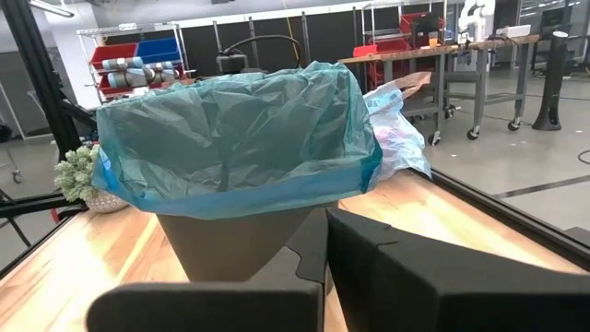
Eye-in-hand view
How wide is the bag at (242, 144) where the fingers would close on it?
110 millimeters
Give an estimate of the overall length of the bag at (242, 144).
215 millimeters
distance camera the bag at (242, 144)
226 millimeters
